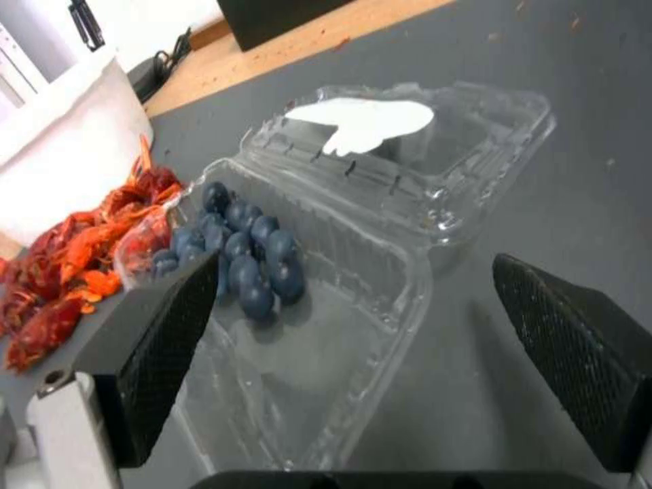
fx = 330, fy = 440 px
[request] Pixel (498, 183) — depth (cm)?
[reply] 17.3cm
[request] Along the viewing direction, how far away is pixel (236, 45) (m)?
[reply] 0.556m
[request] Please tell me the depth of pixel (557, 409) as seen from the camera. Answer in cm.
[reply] 11.3cm
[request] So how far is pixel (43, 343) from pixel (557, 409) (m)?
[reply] 0.332m
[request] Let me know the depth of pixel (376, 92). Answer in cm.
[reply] 27.5cm
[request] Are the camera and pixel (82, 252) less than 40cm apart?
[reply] yes
